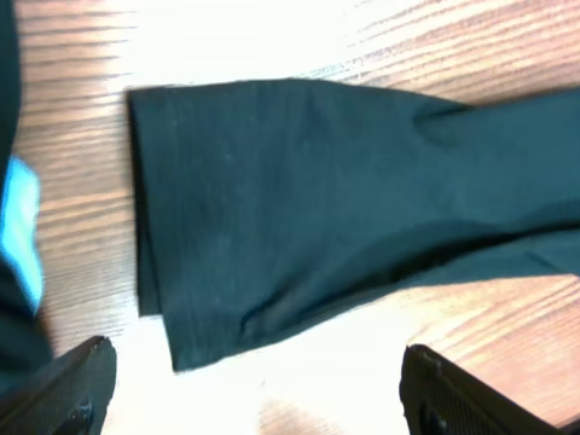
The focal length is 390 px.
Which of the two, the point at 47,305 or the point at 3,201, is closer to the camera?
the point at 3,201

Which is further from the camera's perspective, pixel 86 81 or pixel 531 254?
pixel 531 254

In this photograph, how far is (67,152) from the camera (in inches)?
7.73

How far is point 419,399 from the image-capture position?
3.46 inches

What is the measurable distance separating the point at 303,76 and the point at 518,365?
36.1cm

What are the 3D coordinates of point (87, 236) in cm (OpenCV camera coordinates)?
(-11.5, 1.1, 21.4)

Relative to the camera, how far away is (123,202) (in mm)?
215

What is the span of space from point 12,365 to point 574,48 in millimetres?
409

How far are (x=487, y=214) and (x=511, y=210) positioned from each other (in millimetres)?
24

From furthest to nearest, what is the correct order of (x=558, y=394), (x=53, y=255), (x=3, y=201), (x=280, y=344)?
(x=558, y=394)
(x=280, y=344)
(x=53, y=255)
(x=3, y=201)

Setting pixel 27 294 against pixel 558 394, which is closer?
pixel 27 294

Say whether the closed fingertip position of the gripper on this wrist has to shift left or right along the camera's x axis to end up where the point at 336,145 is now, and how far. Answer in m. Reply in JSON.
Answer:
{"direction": "right", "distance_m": 0.037}

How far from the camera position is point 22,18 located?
0.562 feet

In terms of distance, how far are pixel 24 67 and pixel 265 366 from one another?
24.2 centimetres

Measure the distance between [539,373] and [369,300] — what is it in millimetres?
259

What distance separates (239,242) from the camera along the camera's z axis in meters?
0.249

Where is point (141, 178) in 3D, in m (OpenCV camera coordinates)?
(-0.083, -0.022, 0.213)

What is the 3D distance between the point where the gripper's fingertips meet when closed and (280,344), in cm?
20.5

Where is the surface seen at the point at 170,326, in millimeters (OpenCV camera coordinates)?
(-77, 71, 249)

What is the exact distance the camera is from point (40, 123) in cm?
18.7

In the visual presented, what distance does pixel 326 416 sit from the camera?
1.095 feet

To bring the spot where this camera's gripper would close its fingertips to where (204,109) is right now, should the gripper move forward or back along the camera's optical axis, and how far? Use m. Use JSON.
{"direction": "forward", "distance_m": 0.118}

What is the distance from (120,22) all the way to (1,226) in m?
0.116

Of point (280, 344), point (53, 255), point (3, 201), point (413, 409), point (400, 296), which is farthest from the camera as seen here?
point (400, 296)

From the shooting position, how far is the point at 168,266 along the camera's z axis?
0.768ft

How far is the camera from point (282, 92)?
227 millimetres

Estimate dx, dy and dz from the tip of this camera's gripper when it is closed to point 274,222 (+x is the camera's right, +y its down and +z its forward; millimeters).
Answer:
(-2, -30, 158)
